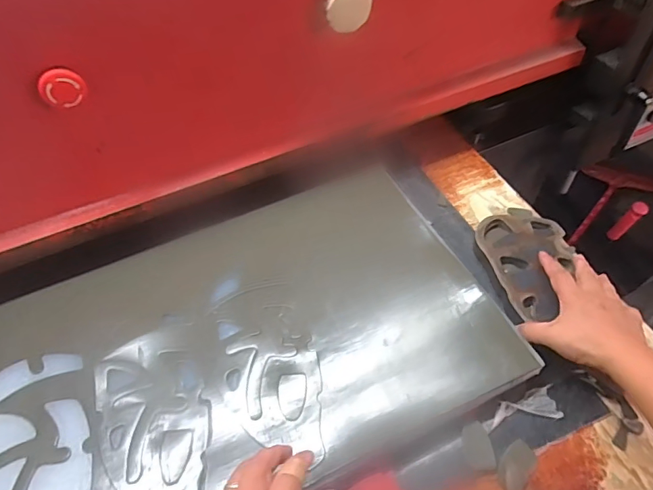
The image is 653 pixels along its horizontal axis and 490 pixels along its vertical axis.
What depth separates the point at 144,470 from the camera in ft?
1.384

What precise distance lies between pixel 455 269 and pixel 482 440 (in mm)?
188

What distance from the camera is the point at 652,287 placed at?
1.312m

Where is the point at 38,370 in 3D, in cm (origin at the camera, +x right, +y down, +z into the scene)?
(-31.5, 13.7, 48.7)

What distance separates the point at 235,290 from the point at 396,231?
0.216 m

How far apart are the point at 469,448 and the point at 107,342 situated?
15.87 inches

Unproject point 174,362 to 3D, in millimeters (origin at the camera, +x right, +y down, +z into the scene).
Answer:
(-165, 127, 483)

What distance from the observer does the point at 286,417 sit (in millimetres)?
440

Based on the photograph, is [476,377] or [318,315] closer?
[476,377]

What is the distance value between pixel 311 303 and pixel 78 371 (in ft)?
0.870

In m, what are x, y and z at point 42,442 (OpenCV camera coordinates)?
(-0.281, 0.196, 0.440)

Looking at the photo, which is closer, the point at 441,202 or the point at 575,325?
the point at 575,325

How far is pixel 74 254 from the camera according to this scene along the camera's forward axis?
706 millimetres

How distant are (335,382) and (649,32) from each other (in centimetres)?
64.3

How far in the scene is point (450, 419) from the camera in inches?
17.46

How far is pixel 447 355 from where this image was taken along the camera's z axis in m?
0.464

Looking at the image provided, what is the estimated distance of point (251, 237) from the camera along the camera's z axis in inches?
22.65

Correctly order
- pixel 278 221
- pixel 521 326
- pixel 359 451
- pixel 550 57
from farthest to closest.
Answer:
pixel 550 57 > pixel 278 221 > pixel 521 326 > pixel 359 451

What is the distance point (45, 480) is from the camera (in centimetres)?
42.0

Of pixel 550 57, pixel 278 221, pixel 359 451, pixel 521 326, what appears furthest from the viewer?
pixel 550 57

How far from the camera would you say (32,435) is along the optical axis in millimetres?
452

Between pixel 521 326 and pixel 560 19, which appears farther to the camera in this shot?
pixel 560 19

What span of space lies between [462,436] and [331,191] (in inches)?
13.89
